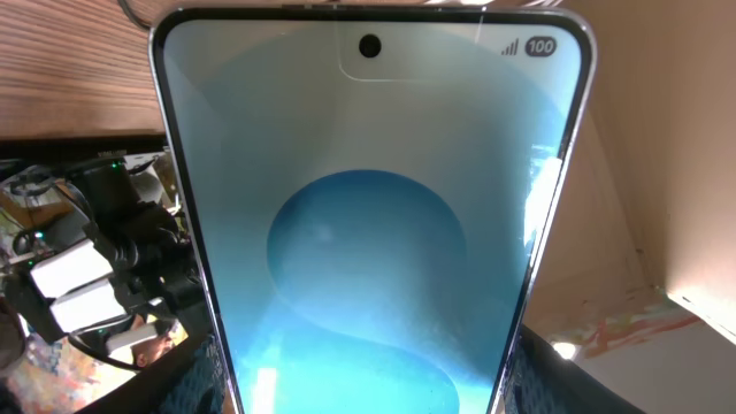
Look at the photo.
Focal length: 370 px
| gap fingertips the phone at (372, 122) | 58 mm |
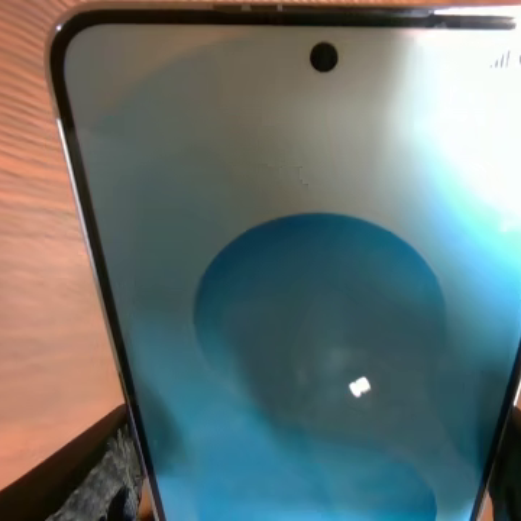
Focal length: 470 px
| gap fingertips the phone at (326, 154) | 58 mm |
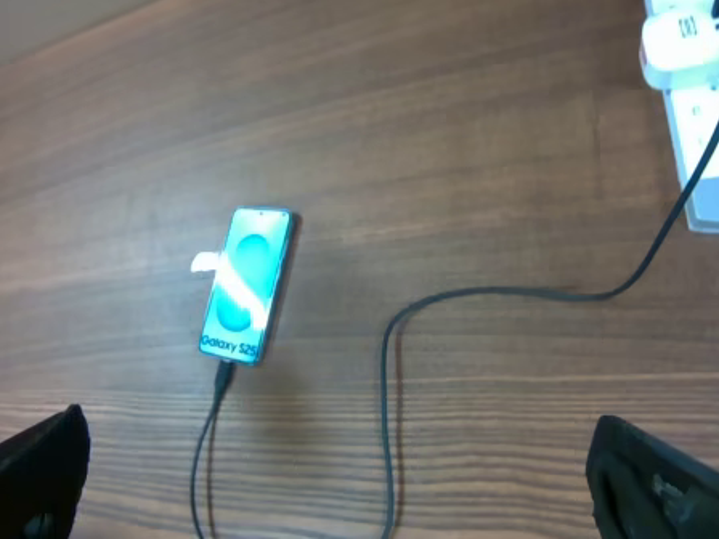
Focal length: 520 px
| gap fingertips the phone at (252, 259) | 404 mm |
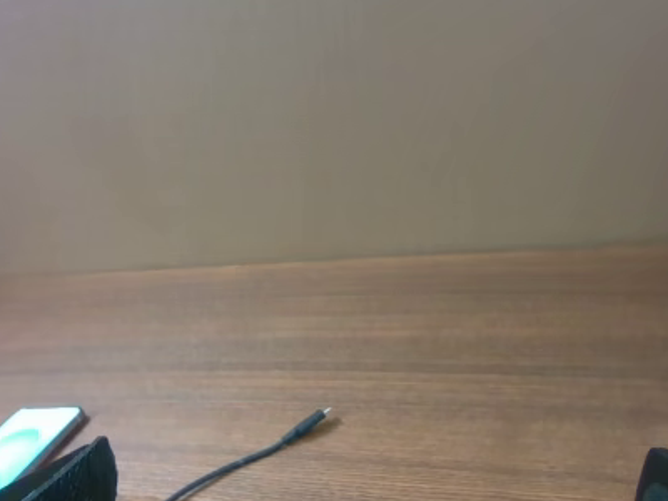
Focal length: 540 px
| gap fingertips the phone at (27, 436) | 440 mm |
